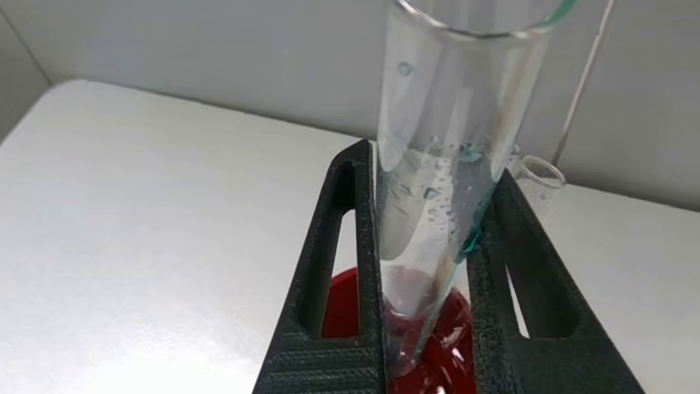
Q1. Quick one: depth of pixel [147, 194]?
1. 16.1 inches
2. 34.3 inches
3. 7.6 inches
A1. 1

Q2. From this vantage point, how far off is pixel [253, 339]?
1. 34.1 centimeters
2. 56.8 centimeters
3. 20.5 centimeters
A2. 1

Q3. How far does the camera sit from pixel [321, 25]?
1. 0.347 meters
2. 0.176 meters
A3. 1

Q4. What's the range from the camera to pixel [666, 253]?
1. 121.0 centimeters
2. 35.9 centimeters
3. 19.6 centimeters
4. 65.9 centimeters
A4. 2

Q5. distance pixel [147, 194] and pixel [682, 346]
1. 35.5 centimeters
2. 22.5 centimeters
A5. 1

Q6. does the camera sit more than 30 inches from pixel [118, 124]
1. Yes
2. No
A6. 2

